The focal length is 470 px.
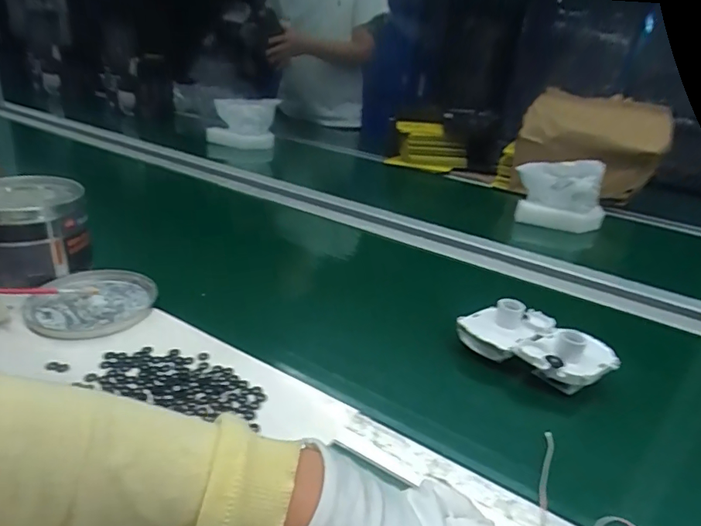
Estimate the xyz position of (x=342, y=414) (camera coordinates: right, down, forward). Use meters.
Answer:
(-0.007, 0.135, 0.418)

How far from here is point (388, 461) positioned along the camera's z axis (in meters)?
0.38

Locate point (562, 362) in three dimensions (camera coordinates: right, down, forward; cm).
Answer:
(21.2, 9.9, 47.2)

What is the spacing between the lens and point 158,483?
8.60 inches

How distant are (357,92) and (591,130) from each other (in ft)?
4.74

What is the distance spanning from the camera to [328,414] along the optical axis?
0.41 m

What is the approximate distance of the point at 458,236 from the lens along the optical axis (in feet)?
2.77

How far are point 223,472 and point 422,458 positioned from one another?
0.20 m

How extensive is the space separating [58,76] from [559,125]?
1487 millimetres

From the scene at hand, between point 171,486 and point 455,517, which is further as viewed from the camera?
point 455,517

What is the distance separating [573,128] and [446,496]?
1.00m

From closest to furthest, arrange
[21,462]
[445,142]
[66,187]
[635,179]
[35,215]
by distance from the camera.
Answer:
[21,462]
[35,215]
[66,187]
[635,179]
[445,142]

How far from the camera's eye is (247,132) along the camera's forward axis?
1.42 m

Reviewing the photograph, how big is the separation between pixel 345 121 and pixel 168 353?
4.844ft

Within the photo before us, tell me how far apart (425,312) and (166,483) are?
4.306ft

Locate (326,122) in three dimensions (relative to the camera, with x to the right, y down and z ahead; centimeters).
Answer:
(-9.0, -53.8, 180.6)

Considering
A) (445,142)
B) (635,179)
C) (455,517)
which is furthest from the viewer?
(445,142)

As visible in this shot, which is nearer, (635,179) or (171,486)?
(171,486)

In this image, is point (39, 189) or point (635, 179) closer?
point (39, 189)

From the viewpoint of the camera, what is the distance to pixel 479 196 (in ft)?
4.22

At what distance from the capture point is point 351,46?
191.4cm

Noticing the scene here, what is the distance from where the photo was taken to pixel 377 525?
0.25 metres

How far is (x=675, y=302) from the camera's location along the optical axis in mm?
697
